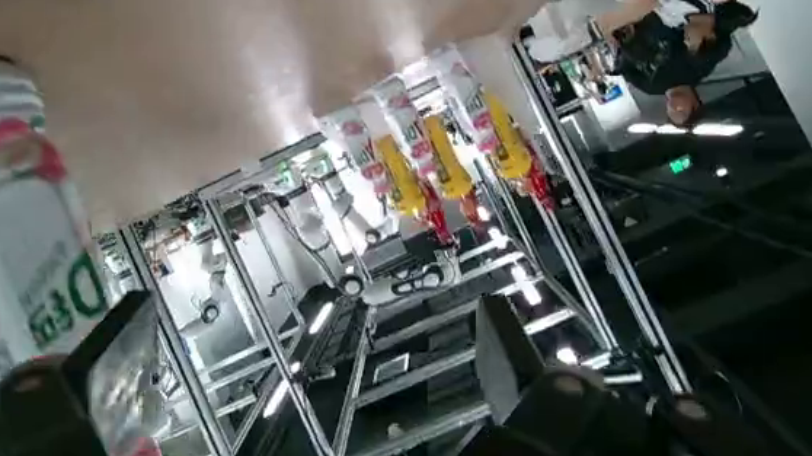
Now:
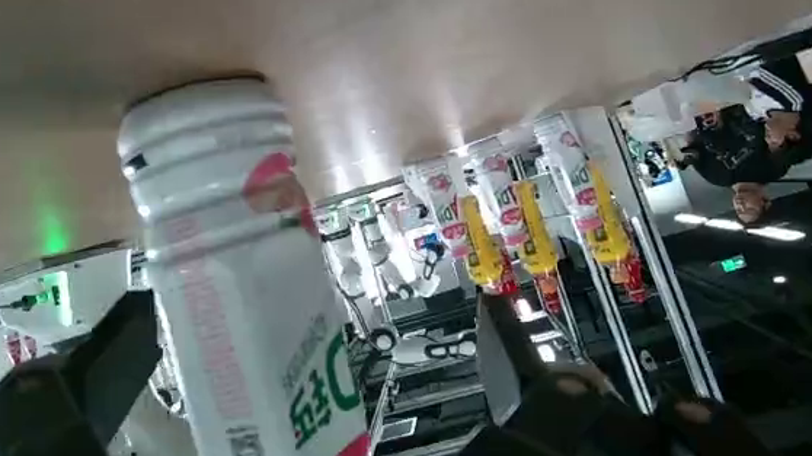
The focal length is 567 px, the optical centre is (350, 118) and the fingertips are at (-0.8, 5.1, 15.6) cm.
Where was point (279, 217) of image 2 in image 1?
[10, 171]
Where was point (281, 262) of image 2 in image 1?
[13, 207]
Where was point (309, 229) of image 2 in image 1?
[47, 177]
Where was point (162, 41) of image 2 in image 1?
out of view
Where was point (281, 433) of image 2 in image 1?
[23, 340]
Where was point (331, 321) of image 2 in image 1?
[72, 248]
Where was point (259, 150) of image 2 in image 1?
out of view
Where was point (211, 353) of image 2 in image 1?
out of view
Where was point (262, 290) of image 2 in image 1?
out of view
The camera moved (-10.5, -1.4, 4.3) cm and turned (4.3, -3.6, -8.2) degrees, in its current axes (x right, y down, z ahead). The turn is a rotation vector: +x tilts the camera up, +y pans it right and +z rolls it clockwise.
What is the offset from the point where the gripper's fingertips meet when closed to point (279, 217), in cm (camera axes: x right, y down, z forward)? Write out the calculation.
In image 1: (10, 171)
Lens distortion: small
Corrected for the turn = (10, 171) rotated by (-4.3, 3.6, 8.2) degrees = (48, 166)
Parallax in x = 48 - 279 = -231 px
Pixels from centre = 48 - 350 = -302 px
Depth = (focal length · move right - pixels from centre · move ahead) / parallax = (567 · (-10.5) - (-302) · 4.3) / (-231) = (-5953.5 - (-1298.6)) / (-231) = -4654.9 / (-231) = 20.2 cm
Right of the camera = (x - centre x) · depth / focal length = (279 - 350) · 20.2 / 567 = -2.5 cm
Down from the camera = (y - centre y) · depth / focal length = (217 - 118) · 20.2 / 567 = 3.5 cm
Offset = (right, down, depth) - fingertips = (-2.5, 3.5, 20.2) - (-0.8, 5.1, 15.6) = (-1.7, -1.6, 4.6) cm
If I closed now, would that point be between the fingertips? no
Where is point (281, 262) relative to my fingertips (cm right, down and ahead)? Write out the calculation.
In image 1: (13, 207)
Lens distortion: small
Corrected for the turn = (13, 207) rotated by (-4.3, 3.6, 8.2) degrees = (44, 201)
Parallax in x = 44 - 281 = -237 px
Pixels from centre = 44 - 350 = -306 px
Depth = (focal length · move right - pixels from centre · move ahead) / parallax = (567 · (-10.5) - (-306) · 4.3) / (-237) = (-5953.5 - (-1315.8)) / (-237) = -4637.7 / (-237) = 19.6 cm
Right of the camera = (x - centre x) · depth / focal length = (281 - 350) · 19.6 / 567 = -2.4 cm
Down from the camera = (y - centre y) · depth / focal length = (262 - 118) · 19.6 / 567 = 5.0 cm
Offset = (right, down, depth) - fingertips = (-2.4, 5.0, 19.6) - (-0.8, 5.1, 15.6) = (-1.6, -0.1, 4.0) cm
If I closed now, would that point be between the fingertips? no
